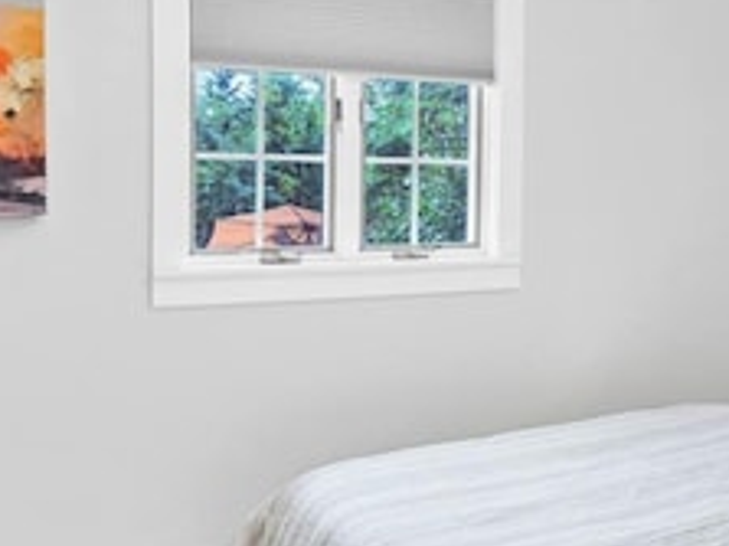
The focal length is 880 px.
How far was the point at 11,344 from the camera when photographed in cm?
244

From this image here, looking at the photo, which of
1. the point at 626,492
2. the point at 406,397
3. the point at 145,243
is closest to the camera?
the point at 626,492

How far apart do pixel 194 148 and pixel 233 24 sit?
408 mm

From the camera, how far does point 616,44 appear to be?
3370mm

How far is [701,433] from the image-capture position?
103 inches

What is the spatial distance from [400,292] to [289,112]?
28.0 inches

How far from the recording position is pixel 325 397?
2916 mm

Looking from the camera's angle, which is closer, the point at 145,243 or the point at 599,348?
the point at 145,243

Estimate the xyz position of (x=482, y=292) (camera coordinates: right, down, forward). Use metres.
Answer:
(0.40, 0.06, 3.17)

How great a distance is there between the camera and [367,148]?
9.88ft

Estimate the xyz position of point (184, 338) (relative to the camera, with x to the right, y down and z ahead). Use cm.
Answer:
(-55, 19, 268)

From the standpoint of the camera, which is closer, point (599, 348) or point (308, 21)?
point (308, 21)

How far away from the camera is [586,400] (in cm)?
345

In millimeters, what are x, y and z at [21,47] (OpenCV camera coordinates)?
(-948, -623, 2327)

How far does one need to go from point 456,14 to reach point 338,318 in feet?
3.73

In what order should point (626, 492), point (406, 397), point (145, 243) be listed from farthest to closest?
point (406, 397) > point (145, 243) > point (626, 492)

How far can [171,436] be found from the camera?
2.70 meters

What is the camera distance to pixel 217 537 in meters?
2.79

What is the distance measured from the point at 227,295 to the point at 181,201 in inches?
12.8

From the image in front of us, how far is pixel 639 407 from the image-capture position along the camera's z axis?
356 centimetres

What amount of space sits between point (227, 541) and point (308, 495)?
0.80 metres

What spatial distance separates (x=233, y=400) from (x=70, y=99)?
1039mm
